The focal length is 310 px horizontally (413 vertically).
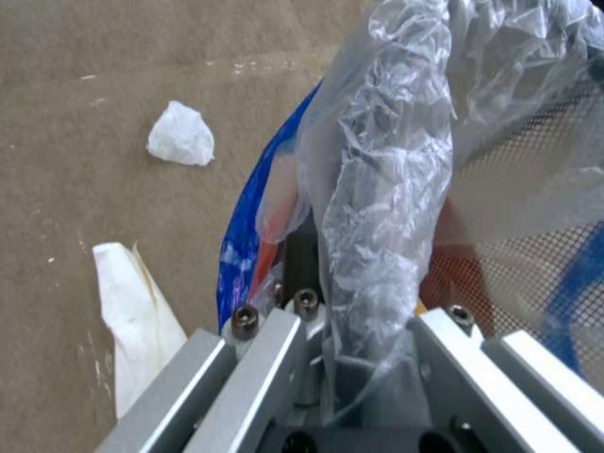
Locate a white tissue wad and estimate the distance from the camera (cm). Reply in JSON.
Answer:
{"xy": [181, 134], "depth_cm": 51.6}

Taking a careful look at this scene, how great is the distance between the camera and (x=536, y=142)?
168 millimetres

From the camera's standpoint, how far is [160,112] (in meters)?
0.539

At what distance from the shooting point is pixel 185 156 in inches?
20.52

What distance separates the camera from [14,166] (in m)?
0.416

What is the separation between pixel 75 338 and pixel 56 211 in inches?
5.43

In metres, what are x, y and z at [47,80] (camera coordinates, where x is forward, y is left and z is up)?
(0.470, 0.394, 0.167)

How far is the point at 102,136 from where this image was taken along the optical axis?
1.579 ft

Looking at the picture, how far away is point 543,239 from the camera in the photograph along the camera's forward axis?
0.201 meters

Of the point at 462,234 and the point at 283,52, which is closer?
the point at 462,234

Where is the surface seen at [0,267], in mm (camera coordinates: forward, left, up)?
(376, 372, -38)

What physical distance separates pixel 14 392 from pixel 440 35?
0.483 m

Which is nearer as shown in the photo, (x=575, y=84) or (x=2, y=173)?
(x=575, y=84)

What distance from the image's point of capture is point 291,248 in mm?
122

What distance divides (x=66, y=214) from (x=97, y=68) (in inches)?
7.99

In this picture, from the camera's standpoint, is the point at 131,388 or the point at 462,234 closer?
the point at 462,234

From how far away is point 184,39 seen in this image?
609mm
